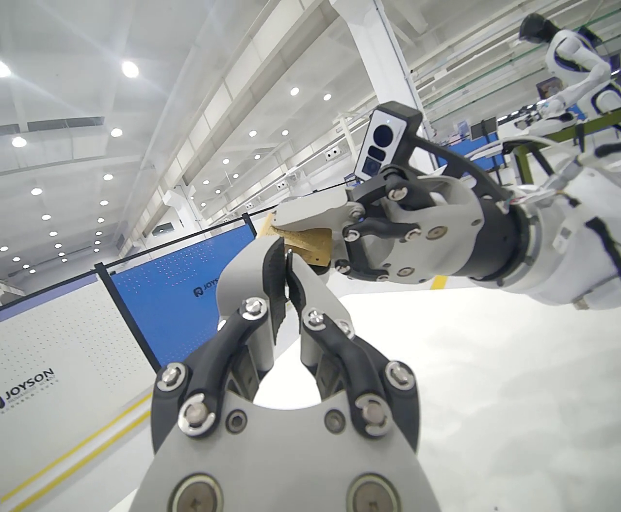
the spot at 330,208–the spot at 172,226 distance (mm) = 7795
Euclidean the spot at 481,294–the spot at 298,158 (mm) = 6815
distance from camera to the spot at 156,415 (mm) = 67
